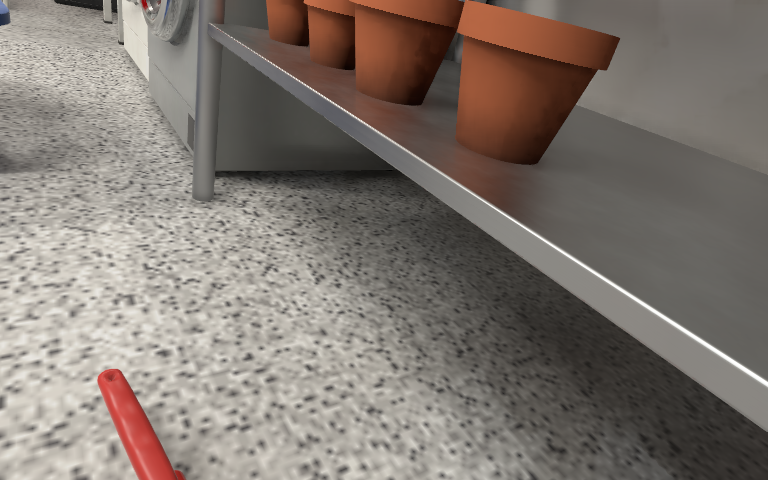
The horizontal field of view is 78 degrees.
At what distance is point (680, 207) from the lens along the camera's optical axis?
1.315ft

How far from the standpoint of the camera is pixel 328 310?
0.699 metres

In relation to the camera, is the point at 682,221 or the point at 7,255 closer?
the point at 682,221

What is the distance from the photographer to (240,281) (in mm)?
714

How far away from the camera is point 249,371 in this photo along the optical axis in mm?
562

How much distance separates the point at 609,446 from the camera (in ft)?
1.913

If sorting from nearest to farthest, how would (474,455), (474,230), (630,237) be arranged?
(630,237) → (474,455) → (474,230)

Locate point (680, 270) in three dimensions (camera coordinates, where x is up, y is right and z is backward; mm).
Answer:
(-18, 173, -277)

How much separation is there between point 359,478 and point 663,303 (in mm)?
353

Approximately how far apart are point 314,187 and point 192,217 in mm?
313

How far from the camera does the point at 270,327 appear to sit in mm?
638

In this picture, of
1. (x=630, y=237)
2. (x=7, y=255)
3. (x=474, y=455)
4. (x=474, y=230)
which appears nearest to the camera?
(x=630, y=237)

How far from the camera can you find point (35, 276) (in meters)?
0.625

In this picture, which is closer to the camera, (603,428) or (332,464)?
(332,464)

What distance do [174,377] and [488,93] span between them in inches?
17.45

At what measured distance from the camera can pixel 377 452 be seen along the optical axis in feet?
1.648

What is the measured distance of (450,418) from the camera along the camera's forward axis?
1.859 ft

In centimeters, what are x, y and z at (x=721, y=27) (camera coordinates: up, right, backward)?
(32.0, 50.9, -71.7)

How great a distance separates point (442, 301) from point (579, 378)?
233mm

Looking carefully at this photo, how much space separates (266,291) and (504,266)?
0.482 metres

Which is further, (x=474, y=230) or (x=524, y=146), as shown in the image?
(x=474, y=230)

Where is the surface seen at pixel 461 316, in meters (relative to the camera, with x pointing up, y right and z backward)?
(-0.122, 0.124, -0.761)

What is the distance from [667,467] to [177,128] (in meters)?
1.152
